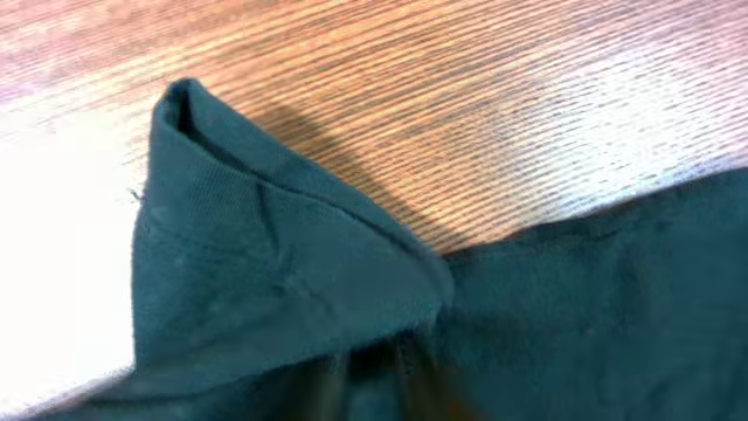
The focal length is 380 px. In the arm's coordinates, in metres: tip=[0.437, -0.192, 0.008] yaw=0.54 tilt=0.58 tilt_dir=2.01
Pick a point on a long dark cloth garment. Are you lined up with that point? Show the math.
Long dark cloth garment: pixel (577, 321)
Going straight down, the gripper lands at: (369, 340)
Offset right in the picture ≈ 0.064 m
Offset up in the picture ≈ 0.004 m
Picture right, in the arm's axes = (cos(yaw), sin(yaw)) = (cos(0.54), sin(0.54)) = (0.858, 0.514)
Picture up, in the arm's axes = (-sin(yaw), cos(yaw)) = (-0.514, 0.858)
Move = offset right × picture right + offset up × picture up = 0.064 × (0.858, 0.514) + 0.004 × (-0.514, 0.858) = (0.053, 0.036) m
Target = tip + move = (0.437, -0.192) + (0.053, 0.036) = (0.490, -0.156) m
Distance to move = √(0.053² + 0.036²) = 0.064 m
Lined up (within 0.02 m)? 0.064 ≥ 0.02, so no
